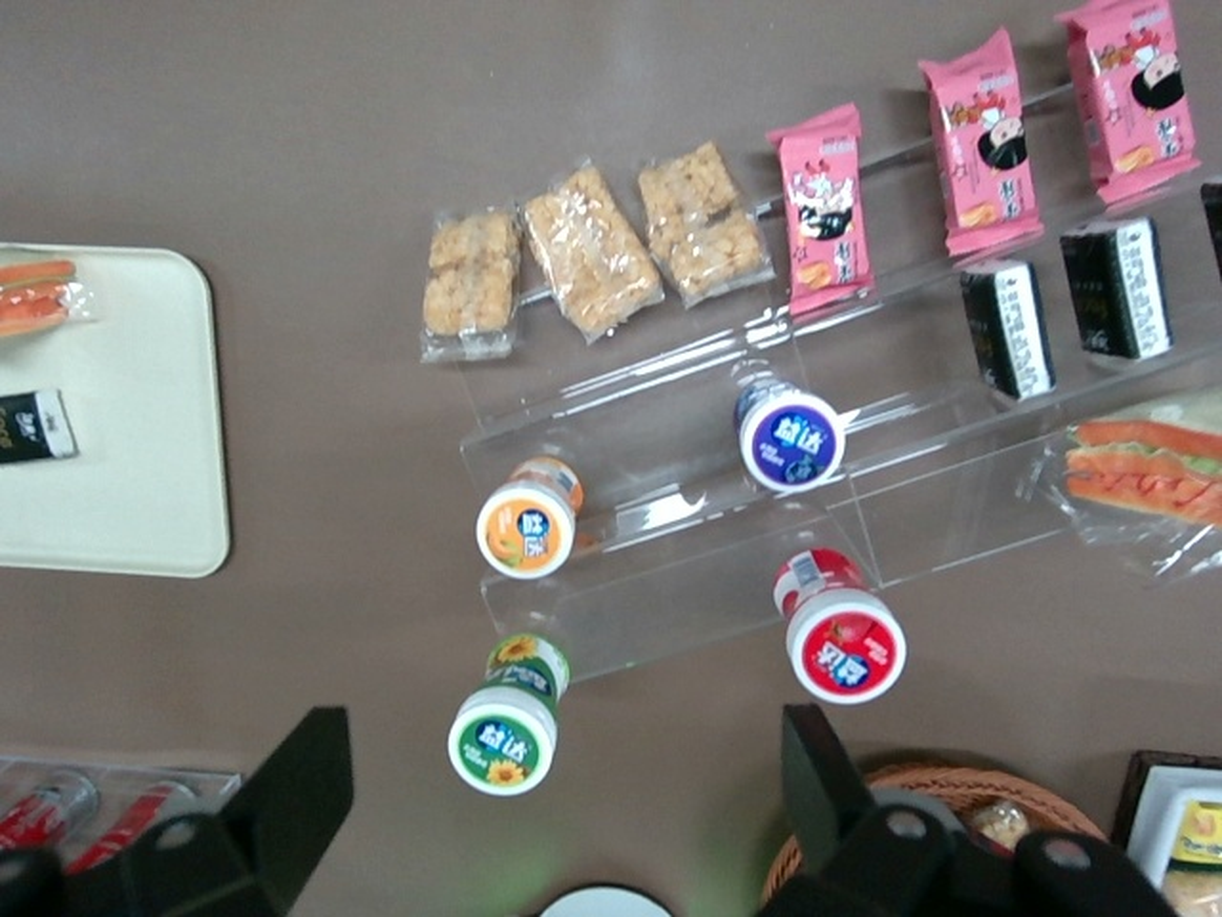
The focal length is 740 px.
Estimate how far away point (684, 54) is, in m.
0.514
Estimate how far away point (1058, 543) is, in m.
0.573
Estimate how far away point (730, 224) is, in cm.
49.3
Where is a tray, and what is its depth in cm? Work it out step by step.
Position in the image: (134, 505)
Edge pixels: (114, 249), (114, 572)
Apparent size = 572 - 249 = 323 px
Real size ≈ 26.9 cm
Depth = focal length × real size / apparent size = 740 × 26.9 / 323 = 61.6 cm
